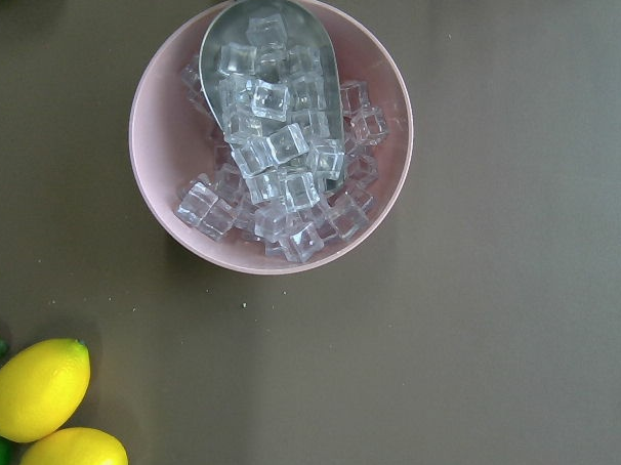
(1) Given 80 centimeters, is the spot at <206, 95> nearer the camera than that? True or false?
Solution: true
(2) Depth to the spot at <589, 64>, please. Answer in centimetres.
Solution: about 42.0 centimeters
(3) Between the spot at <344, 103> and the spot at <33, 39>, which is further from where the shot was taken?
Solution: the spot at <33, 39>
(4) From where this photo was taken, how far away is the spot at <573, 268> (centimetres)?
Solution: about 41.0 centimeters
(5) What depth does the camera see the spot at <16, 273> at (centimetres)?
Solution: about 42.8 centimeters
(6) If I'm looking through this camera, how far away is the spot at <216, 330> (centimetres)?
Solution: about 41.9 centimeters
